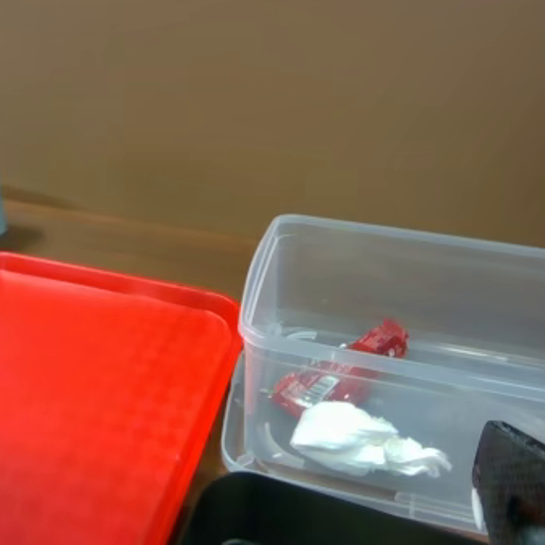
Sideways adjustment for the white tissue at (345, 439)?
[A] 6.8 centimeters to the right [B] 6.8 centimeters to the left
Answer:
A
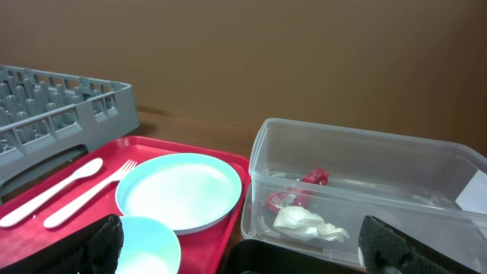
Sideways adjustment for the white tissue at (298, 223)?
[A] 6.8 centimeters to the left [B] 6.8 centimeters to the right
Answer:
B
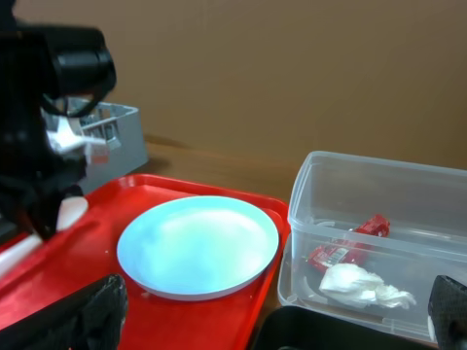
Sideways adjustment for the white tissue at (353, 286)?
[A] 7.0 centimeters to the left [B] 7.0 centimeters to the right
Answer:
B
